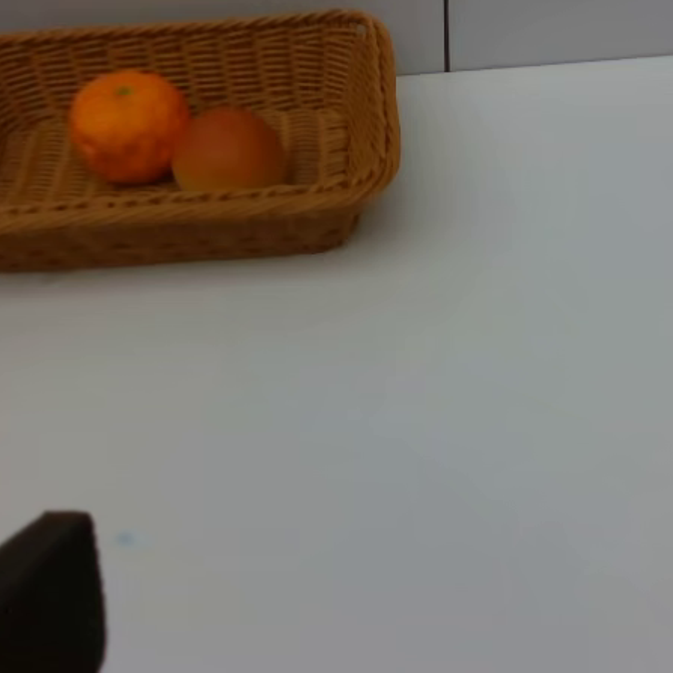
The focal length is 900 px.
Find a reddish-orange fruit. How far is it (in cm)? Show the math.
Position in the image: (130, 115)
Endpoints: (70, 127), (185, 127)
Size in pixels = 185 − 70 = 115 px
Real size ≈ 6.8 cm
Distance from the camera = focal length × real size ÷ size in pixels = 900 × 6.8 ÷ 115 = 53.2 cm
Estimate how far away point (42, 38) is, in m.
0.605
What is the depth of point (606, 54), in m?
0.670
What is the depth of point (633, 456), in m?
0.438
